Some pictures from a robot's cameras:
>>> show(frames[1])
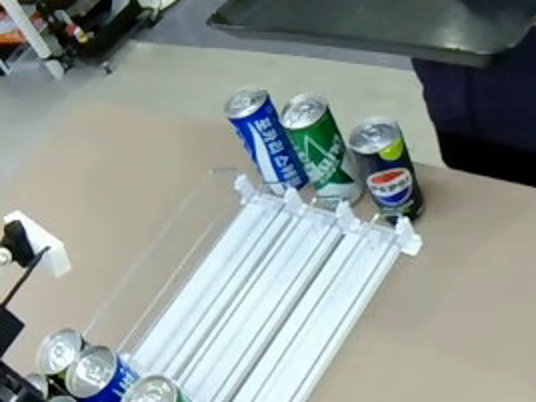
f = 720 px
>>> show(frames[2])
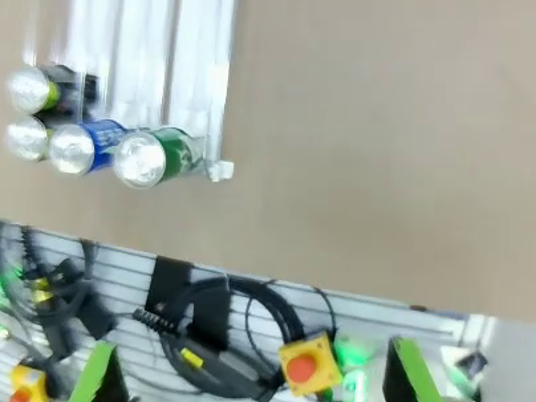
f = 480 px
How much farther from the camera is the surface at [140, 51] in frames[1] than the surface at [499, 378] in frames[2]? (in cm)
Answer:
160.1
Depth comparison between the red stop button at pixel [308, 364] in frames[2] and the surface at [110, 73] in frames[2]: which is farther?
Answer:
red stop button at pixel [308, 364] in frames[2]
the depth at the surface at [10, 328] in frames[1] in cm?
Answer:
49.7
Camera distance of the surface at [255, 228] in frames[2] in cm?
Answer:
56.0
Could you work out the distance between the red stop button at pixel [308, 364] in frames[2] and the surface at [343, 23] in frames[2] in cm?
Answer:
43.7
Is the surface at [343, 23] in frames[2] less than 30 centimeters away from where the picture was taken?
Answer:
No.
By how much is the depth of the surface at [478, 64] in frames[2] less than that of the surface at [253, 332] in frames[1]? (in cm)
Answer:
26.3
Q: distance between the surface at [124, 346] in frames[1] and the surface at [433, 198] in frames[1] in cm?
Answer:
37.8
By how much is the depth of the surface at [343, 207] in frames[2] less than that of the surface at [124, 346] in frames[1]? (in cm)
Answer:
27.0
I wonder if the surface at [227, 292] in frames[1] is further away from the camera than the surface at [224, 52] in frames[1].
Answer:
No.
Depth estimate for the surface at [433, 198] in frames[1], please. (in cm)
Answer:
75.8
